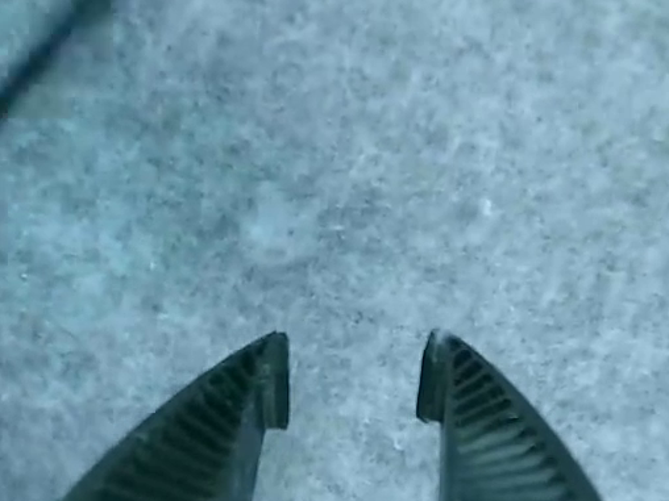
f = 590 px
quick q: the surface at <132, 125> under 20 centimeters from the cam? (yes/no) yes
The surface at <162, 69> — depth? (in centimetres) roughly 13.6 centimeters
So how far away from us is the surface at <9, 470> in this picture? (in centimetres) roughly 14.6 centimeters
